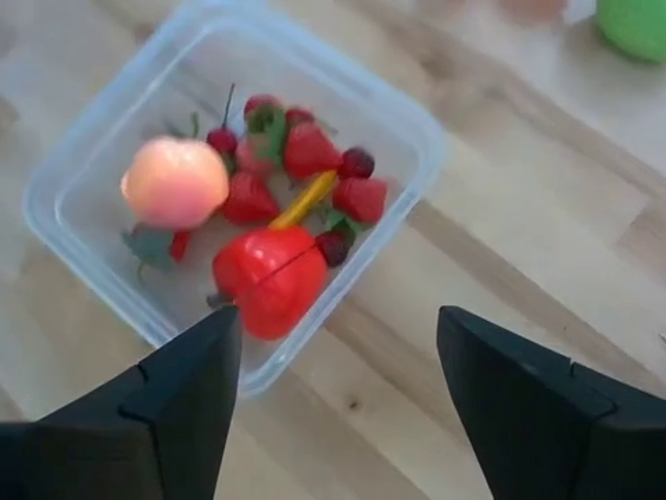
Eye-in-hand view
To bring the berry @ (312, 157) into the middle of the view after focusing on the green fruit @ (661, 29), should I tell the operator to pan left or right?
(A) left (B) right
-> (A)
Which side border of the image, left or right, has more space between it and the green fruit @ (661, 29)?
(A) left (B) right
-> (A)
